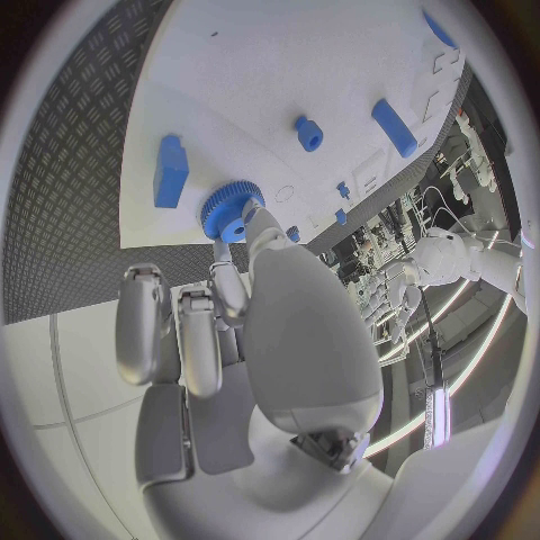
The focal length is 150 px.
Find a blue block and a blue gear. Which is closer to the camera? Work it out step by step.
Blue block: at (171, 171), depth ~ 5.4 cm
Blue gear: at (222, 213), depth ~ 11.6 cm
Compare the depths: 5.4 < 11.6
Closer: blue block
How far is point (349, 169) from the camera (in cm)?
16.5
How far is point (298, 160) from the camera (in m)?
0.12
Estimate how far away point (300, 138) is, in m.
0.07
